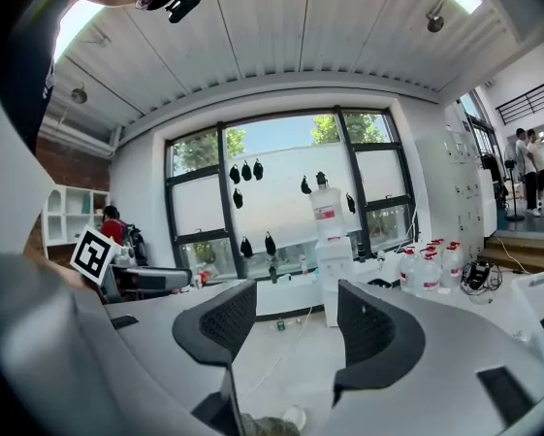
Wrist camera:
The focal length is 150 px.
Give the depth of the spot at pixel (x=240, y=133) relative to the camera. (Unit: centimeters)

The camera sees the spot at pixel (x=240, y=133) at a depth of 188.2 cm.

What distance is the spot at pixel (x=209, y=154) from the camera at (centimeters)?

Measured from the camera, the spot at pixel (x=209, y=154) is 190.9 cm away.

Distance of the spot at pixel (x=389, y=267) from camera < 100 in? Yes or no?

yes

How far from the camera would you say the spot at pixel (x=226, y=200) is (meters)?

Along the camera's viewing axis, the spot at pixel (x=226, y=200) is 1.822 m out.

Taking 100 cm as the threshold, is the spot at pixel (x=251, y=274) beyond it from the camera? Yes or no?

yes

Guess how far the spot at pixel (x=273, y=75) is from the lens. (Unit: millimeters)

From the lens, the spot at pixel (x=273, y=75) is about 1365 mm away.

